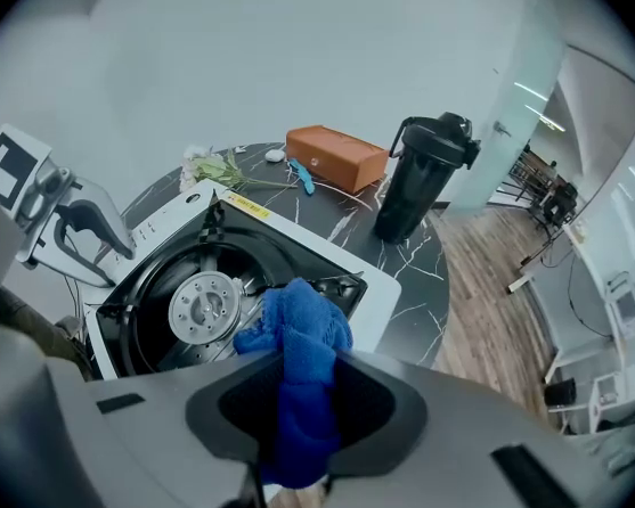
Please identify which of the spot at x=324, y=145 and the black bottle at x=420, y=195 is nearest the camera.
the black bottle at x=420, y=195
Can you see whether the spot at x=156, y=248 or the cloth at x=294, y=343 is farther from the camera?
the spot at x=156, y=248
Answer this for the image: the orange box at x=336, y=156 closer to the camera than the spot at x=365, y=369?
nope
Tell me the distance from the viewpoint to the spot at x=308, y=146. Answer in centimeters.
39.5 cm
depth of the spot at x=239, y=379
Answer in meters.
0.058 m
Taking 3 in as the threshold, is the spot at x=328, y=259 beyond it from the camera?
yep
